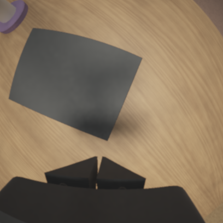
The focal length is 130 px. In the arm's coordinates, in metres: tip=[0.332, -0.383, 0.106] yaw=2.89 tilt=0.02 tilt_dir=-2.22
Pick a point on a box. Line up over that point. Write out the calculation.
Box: pixel (74, 79)
Going straight down, the gripper lands at: (104, 133)
Gap right in the image ≈ -0.039 m
Gap up in the image ≈ 0.086 m
Image right, in the arm's axes = (cos(yaw), sin(yaw)) = (cos(2.89), sin(2.89)) = (-0.969, 0.249)
Image up, in the arm's axes = (-sin(yaw), cos(yaw)) = (-0.249, -0.969)
Move = gap right × image right + gap up × image up = -0.039 × (-0.969, 0.249) + 0.086 × (-0.249, -0.969) = (0.016, -0.093) m
Target = tip + move = (0.332, -0.383) + (0.016, -0.093) = (0.348, -0.476) m
Distance to move = √(0.016² + (-0.093)²) = 0.094 m
Lined up already (within 0.02 m)? 0.094 ≥ 0.02, so no
